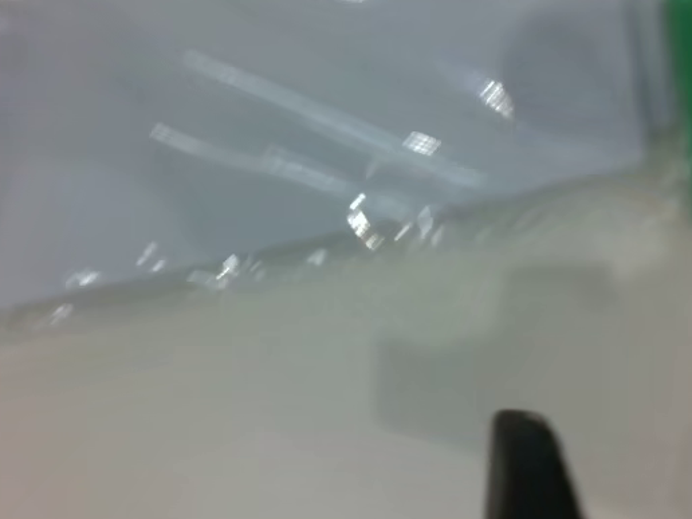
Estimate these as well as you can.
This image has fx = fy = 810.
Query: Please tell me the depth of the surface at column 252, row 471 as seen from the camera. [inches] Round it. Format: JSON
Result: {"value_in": 8}
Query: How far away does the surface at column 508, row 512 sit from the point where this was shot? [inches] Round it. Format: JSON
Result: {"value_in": 4}
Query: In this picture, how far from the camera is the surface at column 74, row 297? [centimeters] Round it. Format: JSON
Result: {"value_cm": 21}
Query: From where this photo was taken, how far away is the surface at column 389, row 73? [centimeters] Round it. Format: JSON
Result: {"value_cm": 19}
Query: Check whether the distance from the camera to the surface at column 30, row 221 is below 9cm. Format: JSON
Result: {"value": false}
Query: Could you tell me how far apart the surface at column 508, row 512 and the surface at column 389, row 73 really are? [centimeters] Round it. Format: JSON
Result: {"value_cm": 11}
